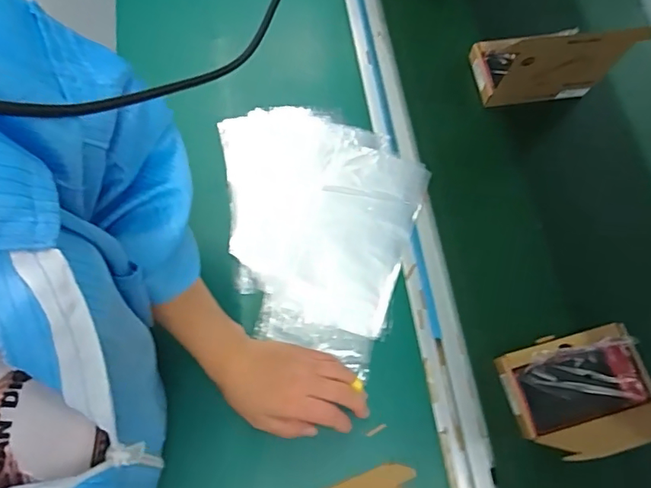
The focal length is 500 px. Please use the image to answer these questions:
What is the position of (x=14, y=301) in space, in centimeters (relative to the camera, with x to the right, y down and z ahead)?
(-11.1, 2.1, 18.0)

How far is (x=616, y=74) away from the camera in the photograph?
0.649 m

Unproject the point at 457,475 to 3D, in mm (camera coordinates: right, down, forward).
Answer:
(125, 219, 479)

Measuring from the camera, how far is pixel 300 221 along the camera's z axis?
563mm

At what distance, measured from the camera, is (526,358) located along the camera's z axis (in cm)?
49.4

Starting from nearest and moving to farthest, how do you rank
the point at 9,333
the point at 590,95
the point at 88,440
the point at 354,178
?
1. the point at 9,333
2. the point at 88,440
3. the point at 354,178
4. the point at 590,95

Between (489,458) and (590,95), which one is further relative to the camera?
(590,95)

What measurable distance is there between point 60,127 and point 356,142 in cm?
41.1

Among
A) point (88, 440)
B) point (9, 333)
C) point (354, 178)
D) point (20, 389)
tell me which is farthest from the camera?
point (354, 178)

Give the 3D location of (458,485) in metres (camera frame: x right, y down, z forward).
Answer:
(0.125, 0.226, 0.474)

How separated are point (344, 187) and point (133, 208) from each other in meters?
0.275

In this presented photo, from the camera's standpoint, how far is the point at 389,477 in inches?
18.25

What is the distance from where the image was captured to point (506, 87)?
0.594m

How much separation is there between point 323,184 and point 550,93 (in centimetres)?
30.7

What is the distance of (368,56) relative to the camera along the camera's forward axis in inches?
26.22

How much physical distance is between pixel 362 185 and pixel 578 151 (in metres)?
0.365

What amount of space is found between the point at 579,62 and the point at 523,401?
37.7 cm

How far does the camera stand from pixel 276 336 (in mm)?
512

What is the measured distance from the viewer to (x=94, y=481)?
23.4cm

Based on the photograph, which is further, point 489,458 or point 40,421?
point 489,458

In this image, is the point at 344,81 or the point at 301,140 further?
the point at 344,81

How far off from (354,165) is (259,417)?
294 mm

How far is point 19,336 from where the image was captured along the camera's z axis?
0.177 metres
